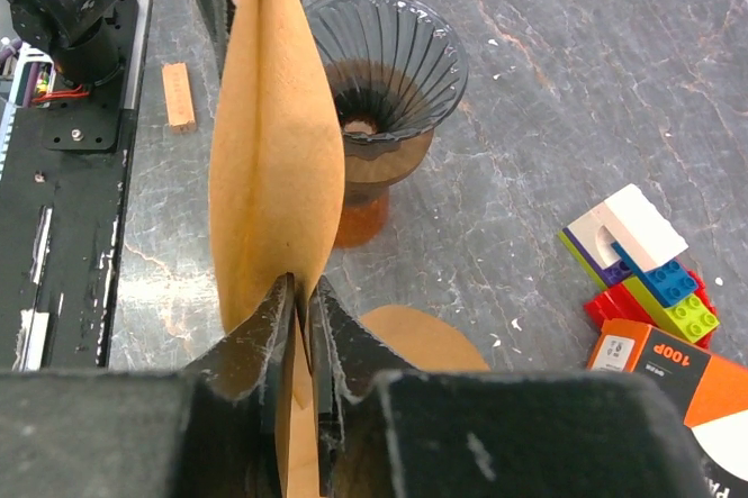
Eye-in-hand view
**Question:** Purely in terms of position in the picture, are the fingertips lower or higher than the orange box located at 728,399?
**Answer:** higher

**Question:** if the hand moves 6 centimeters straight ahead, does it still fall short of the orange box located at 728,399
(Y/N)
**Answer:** N

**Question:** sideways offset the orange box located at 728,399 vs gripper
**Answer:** right: 0.294 meters

